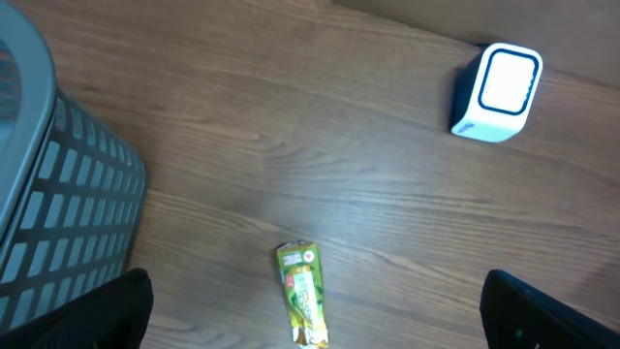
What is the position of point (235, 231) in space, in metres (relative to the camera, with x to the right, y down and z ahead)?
(-0.110, 0.080, 0.454)

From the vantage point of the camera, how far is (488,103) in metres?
0.44

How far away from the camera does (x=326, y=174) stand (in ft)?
1.56

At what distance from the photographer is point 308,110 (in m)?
0.49

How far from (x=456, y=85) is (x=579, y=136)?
22.6 cm

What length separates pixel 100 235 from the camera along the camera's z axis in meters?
0.32

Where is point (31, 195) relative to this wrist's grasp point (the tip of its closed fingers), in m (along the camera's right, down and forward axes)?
(-0.188, -0.021, 0.114)

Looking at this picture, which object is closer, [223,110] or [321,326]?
[321,326]

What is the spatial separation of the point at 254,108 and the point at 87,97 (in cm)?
24.8

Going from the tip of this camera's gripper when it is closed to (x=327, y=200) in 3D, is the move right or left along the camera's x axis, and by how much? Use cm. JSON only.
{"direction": "right", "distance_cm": 2.5}

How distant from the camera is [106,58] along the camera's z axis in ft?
1.56

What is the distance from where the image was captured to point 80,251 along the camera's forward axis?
289mm

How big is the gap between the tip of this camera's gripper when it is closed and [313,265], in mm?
330

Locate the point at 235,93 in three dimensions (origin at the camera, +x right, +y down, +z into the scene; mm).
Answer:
(-118, -127, 485)

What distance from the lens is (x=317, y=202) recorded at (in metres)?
0.47

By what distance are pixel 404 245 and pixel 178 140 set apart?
37.2 cm

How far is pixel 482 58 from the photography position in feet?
1.44

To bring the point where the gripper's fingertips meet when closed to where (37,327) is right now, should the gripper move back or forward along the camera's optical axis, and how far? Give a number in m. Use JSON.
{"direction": "back", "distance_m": 0.034}

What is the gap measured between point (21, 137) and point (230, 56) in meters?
0.35

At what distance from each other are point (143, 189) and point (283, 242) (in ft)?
0.68

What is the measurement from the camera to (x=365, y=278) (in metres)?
0.46

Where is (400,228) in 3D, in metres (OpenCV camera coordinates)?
(0.133, 0.079, 0.474)

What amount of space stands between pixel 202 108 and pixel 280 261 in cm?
25.6

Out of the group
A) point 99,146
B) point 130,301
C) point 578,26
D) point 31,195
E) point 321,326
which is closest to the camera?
point 130,301

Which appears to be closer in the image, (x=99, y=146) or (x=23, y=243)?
(x=23, y=243)

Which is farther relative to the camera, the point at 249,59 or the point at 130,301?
the point at 249,59

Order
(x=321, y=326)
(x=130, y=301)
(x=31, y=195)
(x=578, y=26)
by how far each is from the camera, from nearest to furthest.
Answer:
(x=130, y=301) < (x=31, y=195) < (x=321, y=326) < (x=578, y=26)
